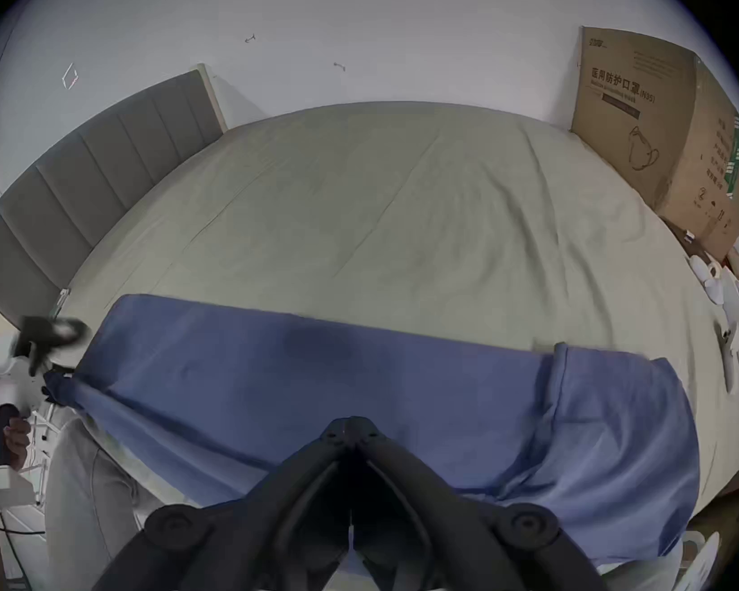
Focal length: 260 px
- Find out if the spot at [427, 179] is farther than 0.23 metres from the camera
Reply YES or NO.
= YES
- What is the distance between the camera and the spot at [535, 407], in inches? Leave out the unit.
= 5.6
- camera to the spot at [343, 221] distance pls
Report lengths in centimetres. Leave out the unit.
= 29.2
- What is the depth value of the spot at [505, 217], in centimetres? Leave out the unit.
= 28.1
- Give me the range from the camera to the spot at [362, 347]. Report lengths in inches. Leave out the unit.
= 7.4
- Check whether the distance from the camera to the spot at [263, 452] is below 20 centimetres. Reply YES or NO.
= YES
